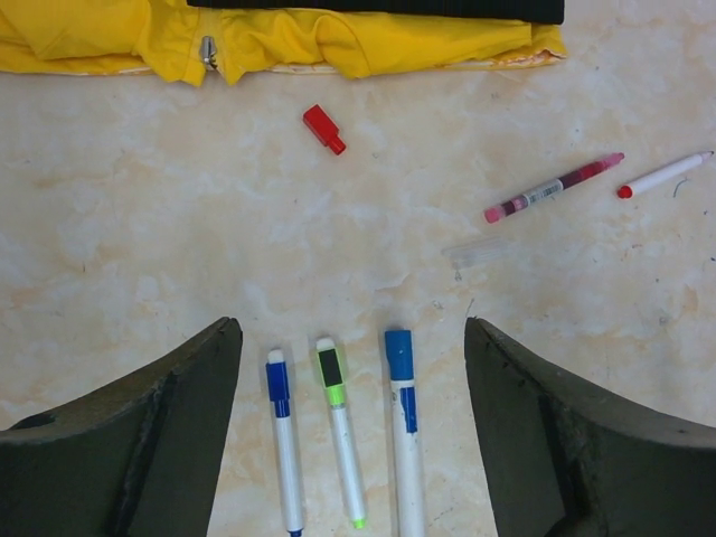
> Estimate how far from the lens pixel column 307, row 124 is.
32.7 centimeters.
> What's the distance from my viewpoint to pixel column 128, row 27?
28.8 centimeters.
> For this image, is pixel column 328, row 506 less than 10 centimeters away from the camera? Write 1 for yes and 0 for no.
0
